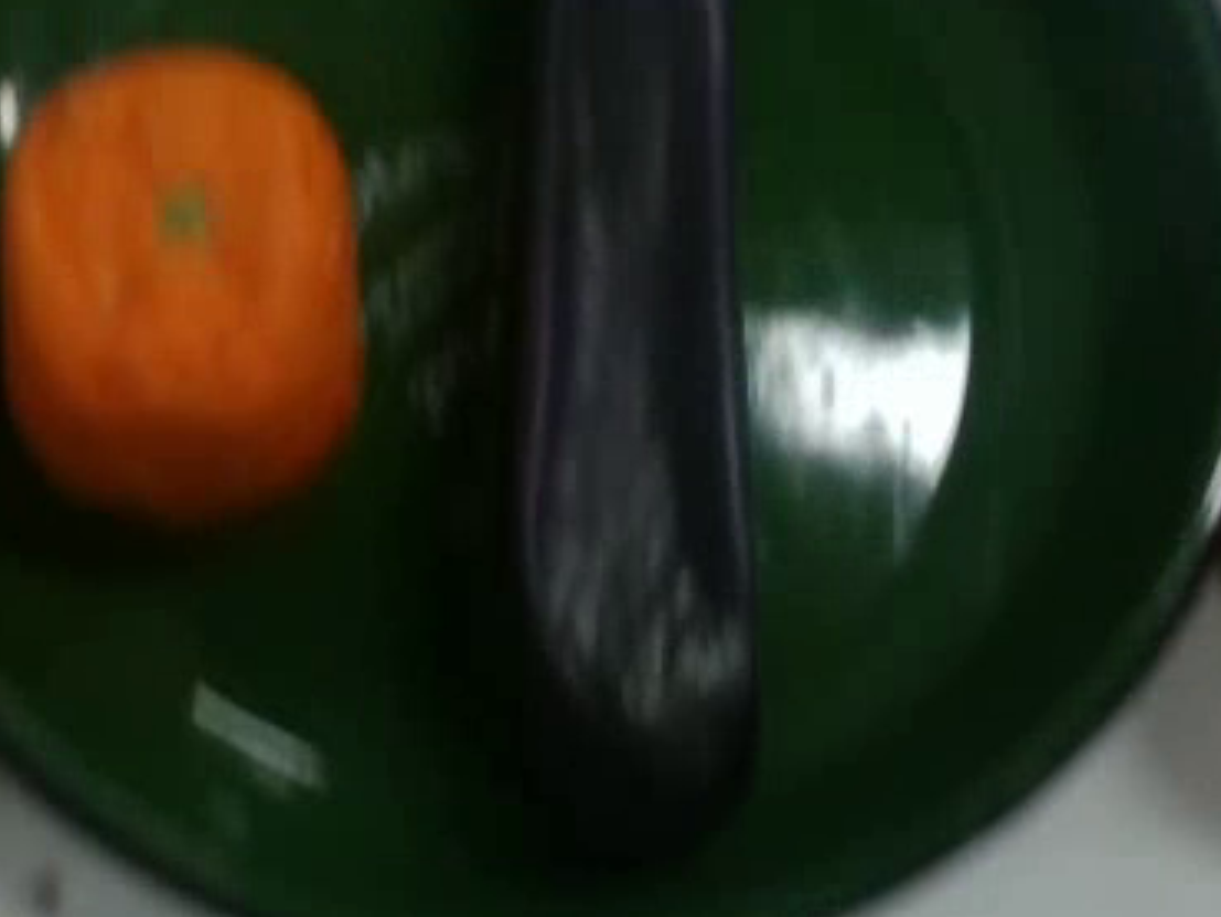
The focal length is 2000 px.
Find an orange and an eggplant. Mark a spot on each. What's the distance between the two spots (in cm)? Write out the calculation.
Orange: at (183, 279), depth: about 27.7 cm
Eggplant: at (630, 491), depth: about 28.9 cm
Difference across the image: about 6.9 cm
Depth difference = 28.9 - 27.7 = 1.2 cm
Straight-line distance = sqrt(difference across the image^2 + depth difference^2) = sqrt(6.9^2 + 1.2^2) = 7.0 cm
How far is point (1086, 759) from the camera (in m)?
0.323
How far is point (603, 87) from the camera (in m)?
0.301
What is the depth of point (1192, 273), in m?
0.315
